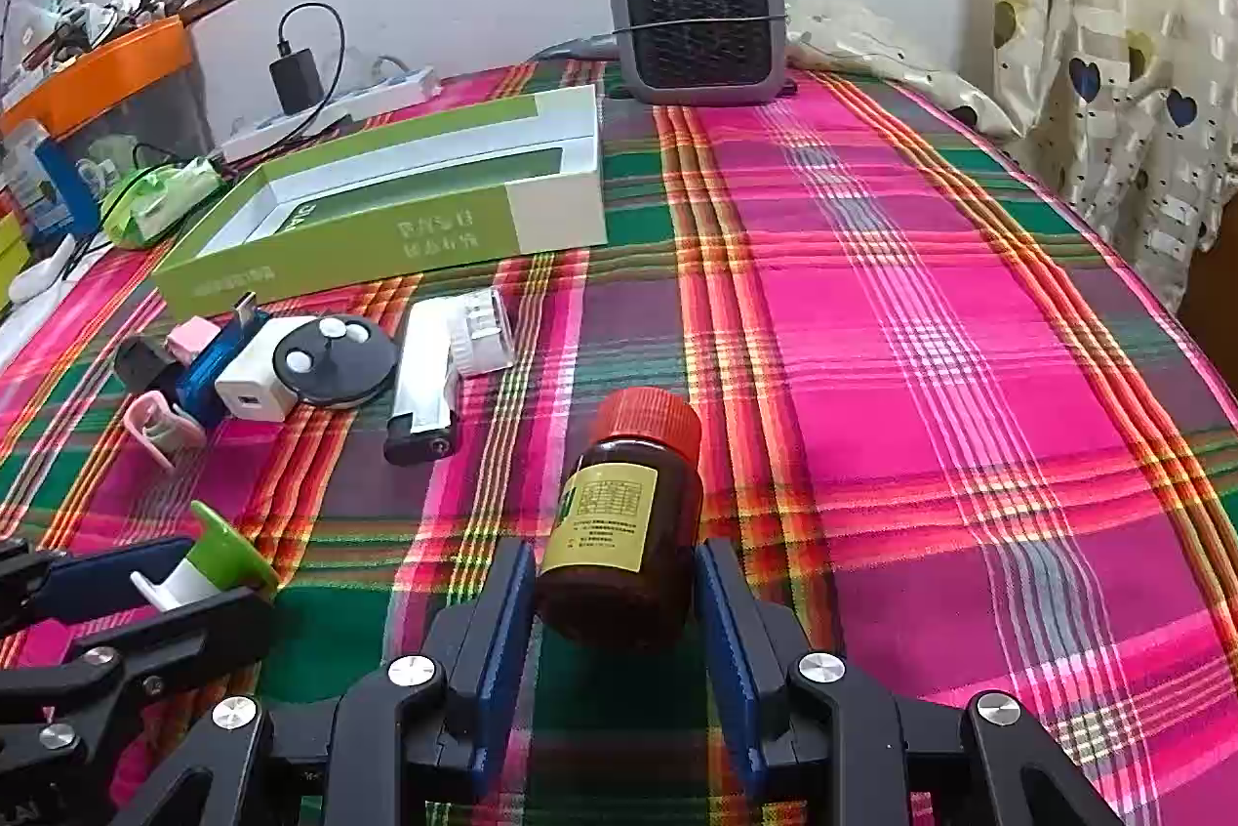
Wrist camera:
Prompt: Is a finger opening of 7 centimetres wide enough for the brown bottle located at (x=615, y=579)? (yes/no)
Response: Yes

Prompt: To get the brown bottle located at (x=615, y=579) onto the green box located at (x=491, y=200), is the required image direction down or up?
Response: Up

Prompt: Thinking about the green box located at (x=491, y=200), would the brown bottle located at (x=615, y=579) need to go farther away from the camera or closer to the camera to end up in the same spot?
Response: Farther

